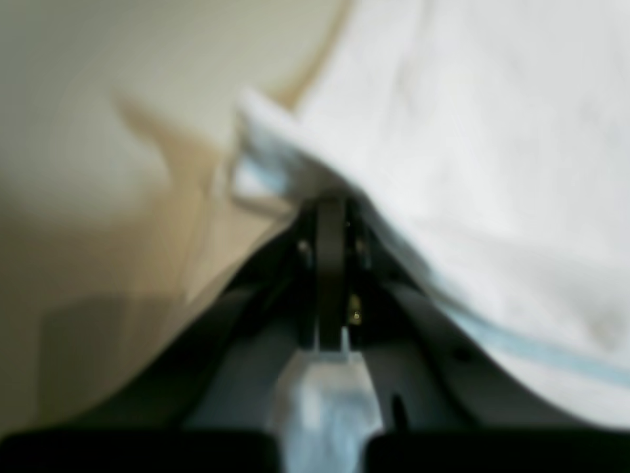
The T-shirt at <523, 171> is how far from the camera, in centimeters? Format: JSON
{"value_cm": 16.5}
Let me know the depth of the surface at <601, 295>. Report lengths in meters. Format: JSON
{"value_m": 0.143}
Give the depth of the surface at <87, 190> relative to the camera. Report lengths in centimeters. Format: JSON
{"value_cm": 15.7}
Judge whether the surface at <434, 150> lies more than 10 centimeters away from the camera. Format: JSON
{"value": true}
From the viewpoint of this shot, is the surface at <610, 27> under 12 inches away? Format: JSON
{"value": true}
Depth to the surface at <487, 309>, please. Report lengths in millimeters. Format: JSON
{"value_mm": 132}
